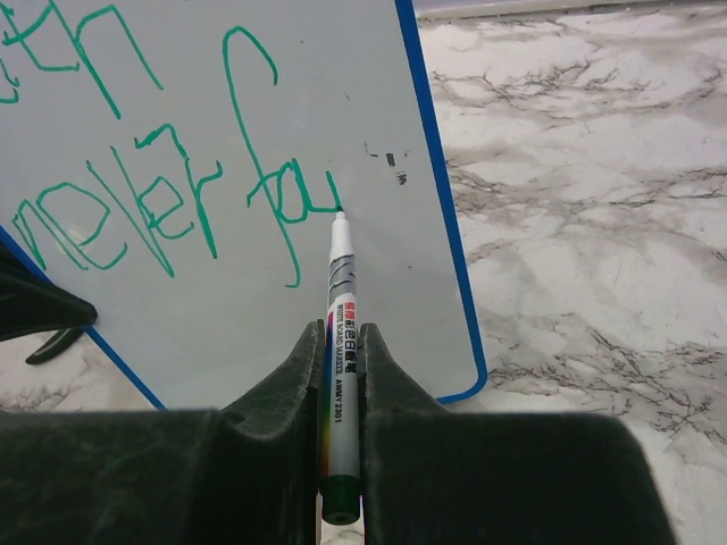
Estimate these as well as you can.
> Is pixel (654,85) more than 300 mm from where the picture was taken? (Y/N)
Y
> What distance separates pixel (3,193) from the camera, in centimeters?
~19.5 cm
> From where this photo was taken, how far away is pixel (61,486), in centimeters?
~3.1 cm
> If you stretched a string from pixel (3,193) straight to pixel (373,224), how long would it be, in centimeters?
~16.5 cm
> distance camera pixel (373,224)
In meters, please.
~0.199 m
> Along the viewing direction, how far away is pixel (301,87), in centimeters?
~16.4 cm
